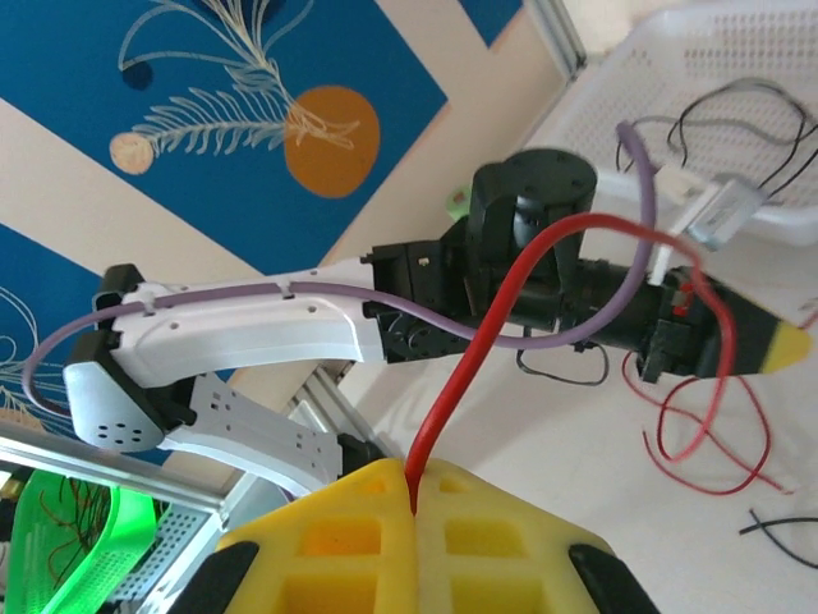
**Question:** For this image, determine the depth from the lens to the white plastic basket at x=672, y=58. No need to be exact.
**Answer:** 675mm.

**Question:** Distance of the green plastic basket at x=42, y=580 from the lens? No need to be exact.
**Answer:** 821mm.

